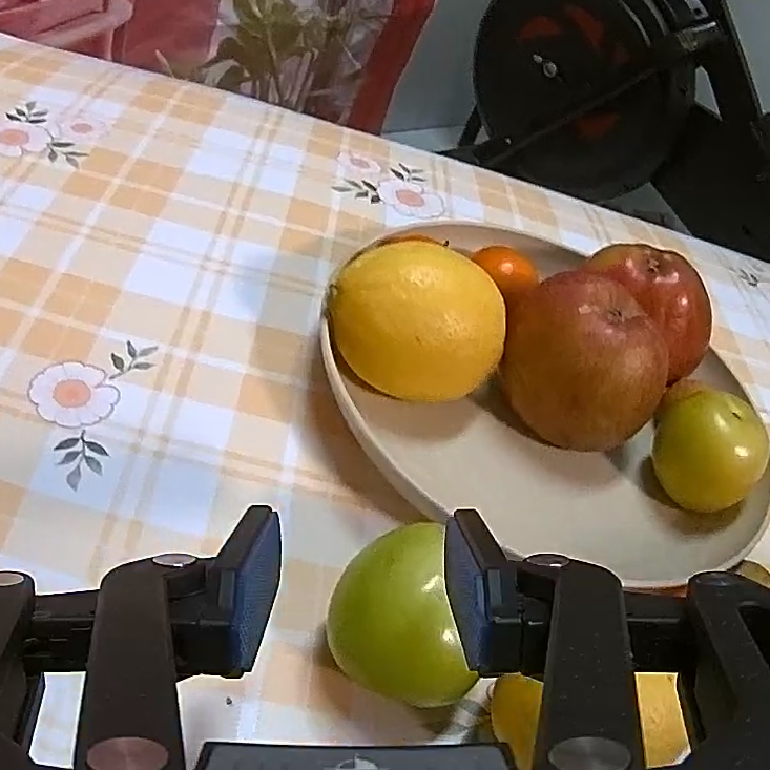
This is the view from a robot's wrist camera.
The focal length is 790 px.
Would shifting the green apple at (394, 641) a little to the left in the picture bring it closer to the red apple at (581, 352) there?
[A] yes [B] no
[B]
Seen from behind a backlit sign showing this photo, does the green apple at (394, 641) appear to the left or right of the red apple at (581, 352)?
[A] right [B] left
[A]
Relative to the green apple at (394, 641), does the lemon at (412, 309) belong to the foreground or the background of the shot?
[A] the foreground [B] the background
[B]
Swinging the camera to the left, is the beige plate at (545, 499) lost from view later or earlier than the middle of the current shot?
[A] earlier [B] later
[A]
